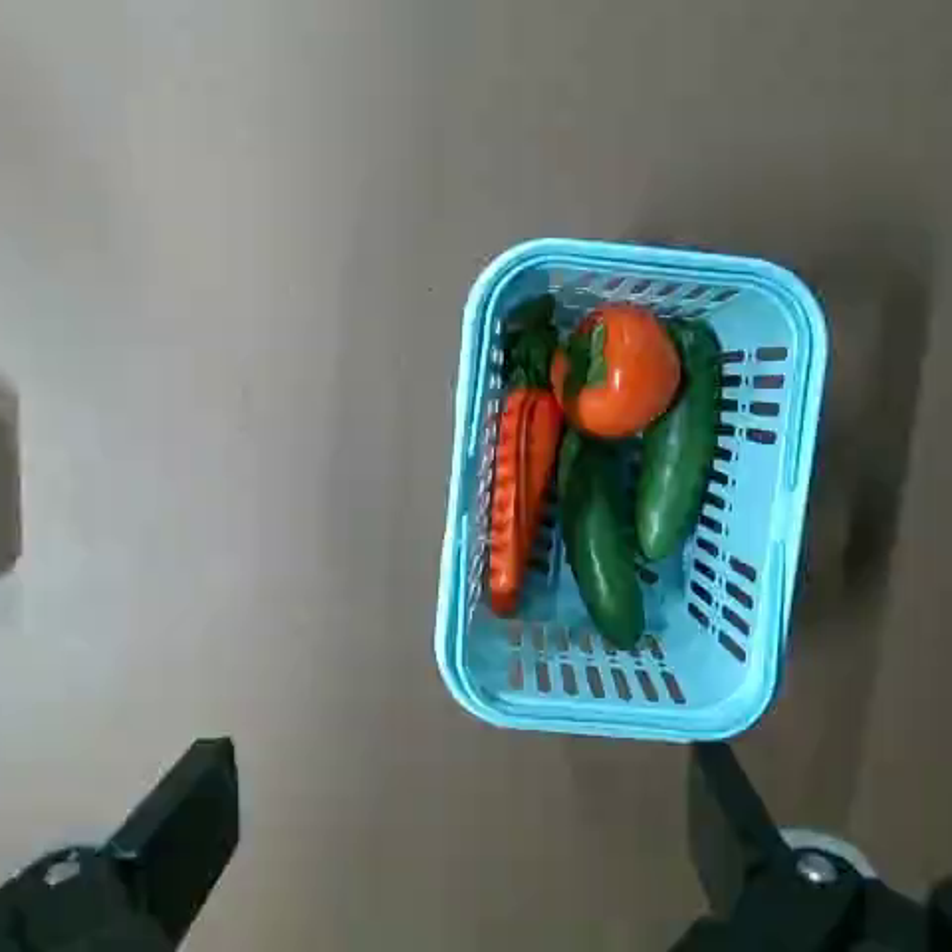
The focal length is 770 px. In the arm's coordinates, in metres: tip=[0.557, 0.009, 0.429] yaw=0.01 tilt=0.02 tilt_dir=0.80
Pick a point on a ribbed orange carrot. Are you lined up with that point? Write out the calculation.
Ribbed orange carrot: pixel (512, 498)
Where the gripper would land: (491, 501)
Error right in the image ≈ 0.015 m
Error up in the image ≈ 0.003 m
Image right, in the arm's axes = (cos(yaw), sin(yaw)) = (cos(0.01), sin(0.01)) = (1.000, 0.010)
Image up, in the arm's axes = (-sin(yaw), cos(yaw)) = (-0.010, 1.000)
Move = error right × image right + error up × image up = 0.015 × (1.000, 0.010) + 0.003 × (-0.010, 1.000) = (0.015, 0.003) m
Target = tip + move = (0.557, 0.009) + (0.015, 0.003) = (0.572, 0.012) m
Length of the move = √(0.015² + 0.003²) = 0.015 m
Lined up (within 0.02 m)? 0.015 < 0.02, so yes
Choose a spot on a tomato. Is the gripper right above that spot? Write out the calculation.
Tomato: pixel (617, 371)
Where the gripper would land: (491, 501)
Error right in the image ≈ 0.081 m
Error up in the image ≈ 0.088 m
Image right, in the arm's axes = (cos(yaw), sin(yaw)) = (cos(0.01), sin(0.01)) = (1.000, 0.010)
Image up, in the arm's axes = (-sin(yaw), cos(yaw)) = (-0.010, 1.000)
Move = error right × image right + error up × image up = 0.081 × (1.000, 0.010) + 0.088 × (-0.010, 1.000) = (0.080, 0.089) m
Target = tip + move = (0.557, 0.009) + (0.080, 0.089) = (0.637, 0.098) m
Length of the move = √(0.080² + 0.089²) = 0.120 m
Lined up (within 0.02 m)? 0.120 ≥ 0.02, so no
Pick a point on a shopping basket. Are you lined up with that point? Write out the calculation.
Shopping basket: pixel (774, 576)
Where the gripper would land: (491, 501)
Error right in the image ≈ 0.164 m
Error up in the image ≈ -0.031 m
Image right, in the arm's axes = (cos(yaw), sin(yaw)) = (cos(0.01), sin(0.01)) = (1.000, 0.010)
Image up, in the arm's axes = (-sin(yaw), cos(yaw)) = (-0.010, 1.000)
Move = error right × image right + error up × image up = 0.164 × (1.000, 0.010) + (-0.031) × (-0.010, 1.000) = (0.164, -0.029) m
Target = tip + move = (0.557, 0.009) + (0.164, -0.029) = (0.721, -0.020) m
Length of the move = √(0.164² + (-0.029)²) = 0.167 m
Lined up (within 0.02 m)? 0.167 ≥ 0.02, so no
